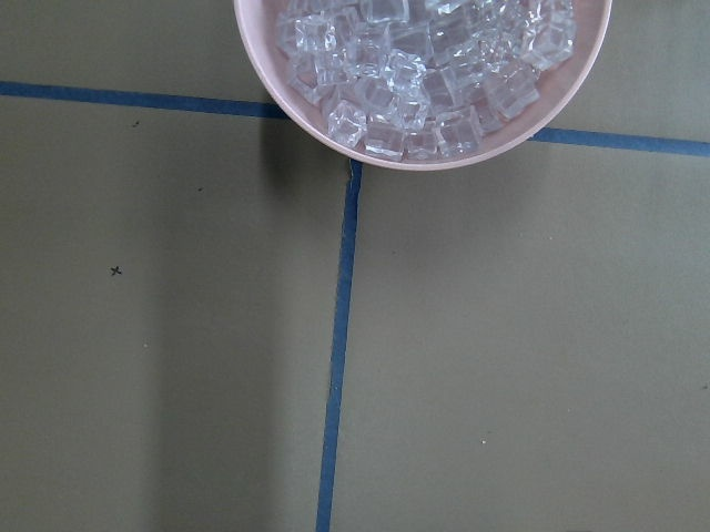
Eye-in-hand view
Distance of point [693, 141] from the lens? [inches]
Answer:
Around 15 inches.
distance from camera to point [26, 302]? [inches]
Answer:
Around 15 inches.
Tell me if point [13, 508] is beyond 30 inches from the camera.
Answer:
No.
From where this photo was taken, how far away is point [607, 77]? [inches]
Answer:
Around 14 inches.
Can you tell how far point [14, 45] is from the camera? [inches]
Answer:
Around 14 inches.
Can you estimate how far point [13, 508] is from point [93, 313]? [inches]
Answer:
Around 6 inches.
